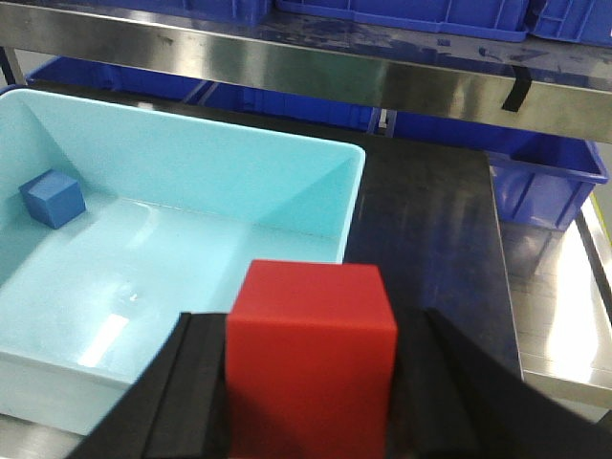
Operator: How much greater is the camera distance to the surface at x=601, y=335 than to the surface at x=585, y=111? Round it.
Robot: 37 cm
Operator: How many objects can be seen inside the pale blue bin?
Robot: Just one
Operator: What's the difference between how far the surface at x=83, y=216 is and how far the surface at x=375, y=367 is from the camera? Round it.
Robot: 35 cm
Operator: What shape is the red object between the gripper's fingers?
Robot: A block or cube
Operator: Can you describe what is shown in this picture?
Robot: A black gripper holds a red block in front of a pale blue bin with a small blue block inside, with a metal rail and dark blue containers in the background.
